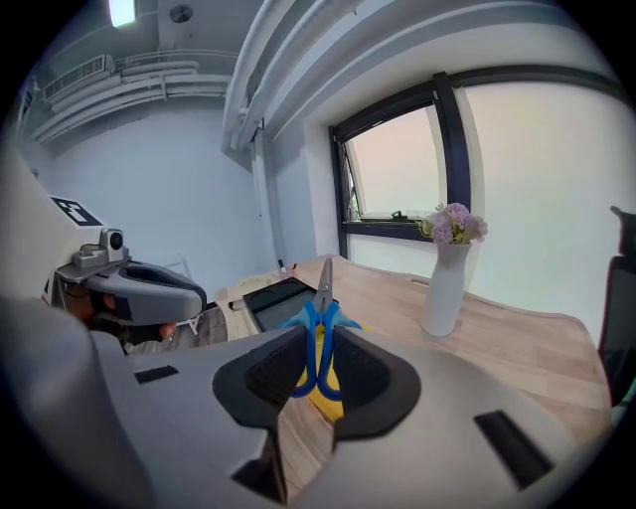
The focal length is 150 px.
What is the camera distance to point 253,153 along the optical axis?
4.657 feet

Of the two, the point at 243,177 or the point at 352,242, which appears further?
the point at 243,177

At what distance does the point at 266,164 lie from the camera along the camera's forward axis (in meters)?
1.625

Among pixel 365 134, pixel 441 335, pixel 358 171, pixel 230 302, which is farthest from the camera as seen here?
pixel 358 171

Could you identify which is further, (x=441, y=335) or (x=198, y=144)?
(x=198, y=144)

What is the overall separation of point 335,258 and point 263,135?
162.9 cm

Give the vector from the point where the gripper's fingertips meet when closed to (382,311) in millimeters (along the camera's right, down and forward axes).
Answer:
(203, 130, 332)

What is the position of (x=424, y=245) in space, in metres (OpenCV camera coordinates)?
(0.659, -0.056, 0.833)

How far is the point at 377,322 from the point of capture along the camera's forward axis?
395 mm

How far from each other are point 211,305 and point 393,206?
237.1 cm

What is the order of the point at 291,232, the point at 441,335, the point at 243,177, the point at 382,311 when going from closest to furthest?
the point at 441,335, the point at 382,311, the point at 291,232, the point at 243,177

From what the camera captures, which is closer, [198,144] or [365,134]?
[365,134]

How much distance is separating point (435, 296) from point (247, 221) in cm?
202.2

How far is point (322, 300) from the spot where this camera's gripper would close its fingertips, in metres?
0.031

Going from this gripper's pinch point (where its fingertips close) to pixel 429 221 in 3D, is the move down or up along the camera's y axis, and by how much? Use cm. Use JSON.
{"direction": "up", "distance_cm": 12.9}

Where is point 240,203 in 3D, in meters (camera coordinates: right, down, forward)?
(-1.008, -0.648, 1.739)

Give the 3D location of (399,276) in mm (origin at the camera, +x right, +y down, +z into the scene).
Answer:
(369, 106, 641)

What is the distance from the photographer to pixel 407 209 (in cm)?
101.3

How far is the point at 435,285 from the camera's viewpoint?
0.304 m

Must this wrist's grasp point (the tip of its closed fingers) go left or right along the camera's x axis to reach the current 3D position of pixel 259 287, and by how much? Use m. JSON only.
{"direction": "left", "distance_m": 0.254}

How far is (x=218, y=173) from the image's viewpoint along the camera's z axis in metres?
1.517

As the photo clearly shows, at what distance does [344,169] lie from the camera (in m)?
1.201

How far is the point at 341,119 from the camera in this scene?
3.245ft

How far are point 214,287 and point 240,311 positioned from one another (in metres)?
1.626

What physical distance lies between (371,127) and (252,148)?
129.3 centimetres

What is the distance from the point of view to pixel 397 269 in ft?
3.451

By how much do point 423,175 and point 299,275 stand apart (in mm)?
1026
